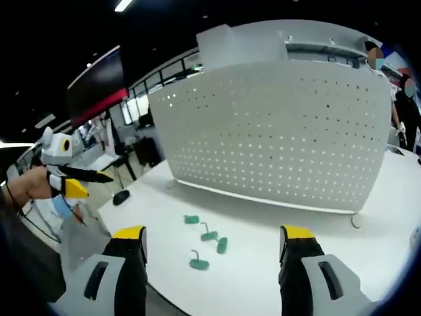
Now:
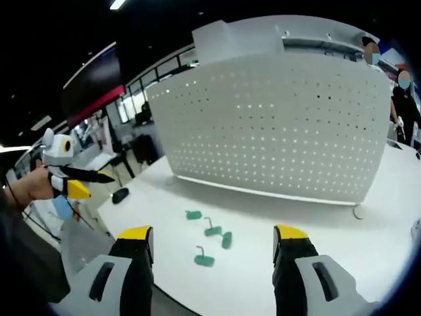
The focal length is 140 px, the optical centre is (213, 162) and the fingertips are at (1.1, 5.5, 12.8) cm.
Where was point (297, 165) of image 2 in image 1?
[295, 173]
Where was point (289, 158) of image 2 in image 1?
[286, 166]
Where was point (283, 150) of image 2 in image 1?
[280, 158]
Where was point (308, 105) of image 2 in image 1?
[307, 112]
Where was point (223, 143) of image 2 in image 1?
[222, 149]
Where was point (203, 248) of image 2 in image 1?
[198, 252]
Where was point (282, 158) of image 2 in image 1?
[280, 166]
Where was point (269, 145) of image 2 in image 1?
[266, 153]
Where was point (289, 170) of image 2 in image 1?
[287, 177]
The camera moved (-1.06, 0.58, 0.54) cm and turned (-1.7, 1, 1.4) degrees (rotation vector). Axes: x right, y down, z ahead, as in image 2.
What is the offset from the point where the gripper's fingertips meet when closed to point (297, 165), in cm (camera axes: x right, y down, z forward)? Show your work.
In image 1: (295, 173)
Lens distortion: too large to triangulate
Depth by eye: about 29.6 cm
Right of the camera: about 20.6 cm
Down from the camera: about 0.7 cm
From the fingertips = (right, down, depth) - fingertips = (20.6, 0.7, 29.6) - (1.1, 5.5, 12.8) = (19.5, -4.8, 16.8) cm
Between the fingers? no
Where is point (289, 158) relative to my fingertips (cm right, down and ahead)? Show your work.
In image 1: (286, 166)
Lens distortion: too large to triangulate
Depth by eye: about 29.9 cm
Right of the camera: about 18.2 cm
Down from the camera: about -1.0 cm
From the fingertips = (right, down, depth) - fingertips = (18.2, -1.0, 29.9) - (1.1, 5.5, 12.8) = (17.1, -6.5, 17.1) cm
Between the fingers? no
